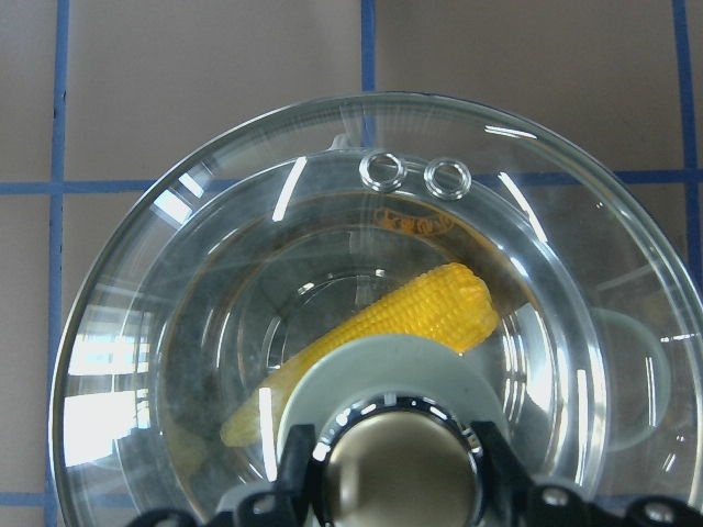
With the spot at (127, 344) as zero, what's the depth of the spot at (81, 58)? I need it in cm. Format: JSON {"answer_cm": 20.9}
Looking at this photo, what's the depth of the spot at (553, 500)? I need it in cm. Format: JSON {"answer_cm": 10.8}
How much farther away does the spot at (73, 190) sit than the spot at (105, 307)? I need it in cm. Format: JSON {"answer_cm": 20.7}
